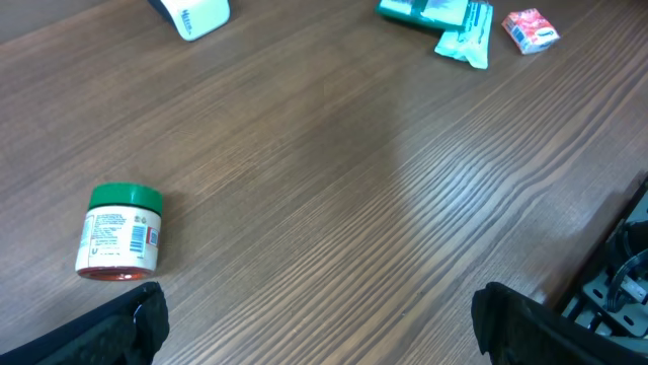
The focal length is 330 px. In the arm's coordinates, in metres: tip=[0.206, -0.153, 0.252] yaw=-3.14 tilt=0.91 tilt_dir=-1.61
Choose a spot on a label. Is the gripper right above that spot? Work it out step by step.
Label: pixel (119, 233)
Going straight down, the gripper lands at: (306, 330)
Gap right in the image ≈ -0.174 m
Gap up in the image ≈ 0.075 m
Image right, in the arm's axes = (cos(yaw), sin(yaw)) = (cos(-3.14), sin(-3.14)) = (-1.000, -0.002)
Image up, in the arm's axes = (-sin(yaw), cos(yaw)) = (0.002, -1.000)
Move = gap right * image right + gap up * image up = -0.174 * (-1.000, -0.002) + 0.075 * (0.002, -1.000) = (0.174, -0.075) m
Target = tip + move = (0.206, -0.153) + (0.174, -0.075) = (0.380, -0.228) m
Distance to move = sqrt(0.174^2 + (-0.075)^2) = 0.189 m
Lined up (within 0.02 m)? 0.189 >= 0.02, so no
